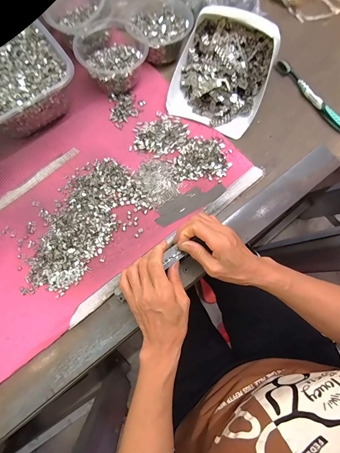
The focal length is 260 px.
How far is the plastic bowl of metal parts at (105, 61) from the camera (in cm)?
45.2
